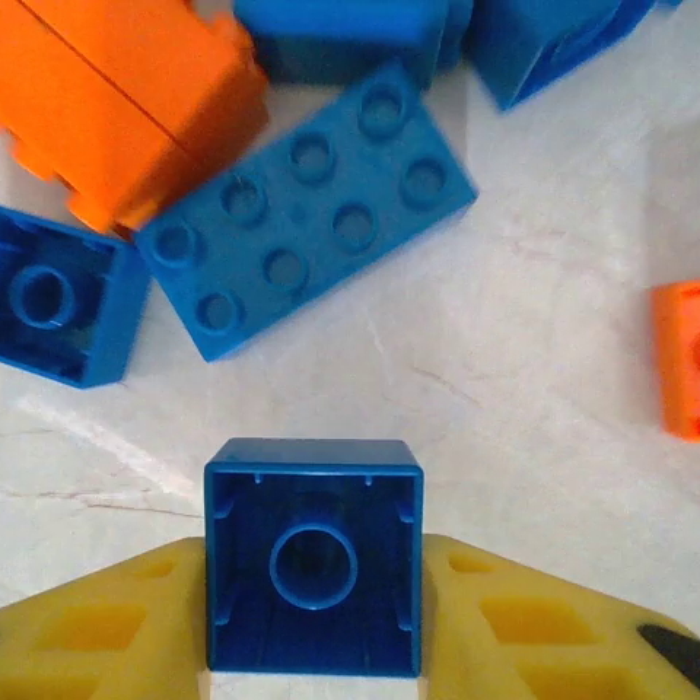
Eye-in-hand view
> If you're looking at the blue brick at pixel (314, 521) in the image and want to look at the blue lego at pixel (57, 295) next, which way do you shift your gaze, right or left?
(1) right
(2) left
2
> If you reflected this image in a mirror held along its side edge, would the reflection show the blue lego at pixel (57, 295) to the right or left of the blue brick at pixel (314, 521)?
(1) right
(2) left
1
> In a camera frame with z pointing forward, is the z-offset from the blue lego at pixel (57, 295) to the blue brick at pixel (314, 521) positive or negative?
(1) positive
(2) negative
2
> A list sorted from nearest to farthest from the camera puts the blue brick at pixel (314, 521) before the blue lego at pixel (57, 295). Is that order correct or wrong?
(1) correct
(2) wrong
1
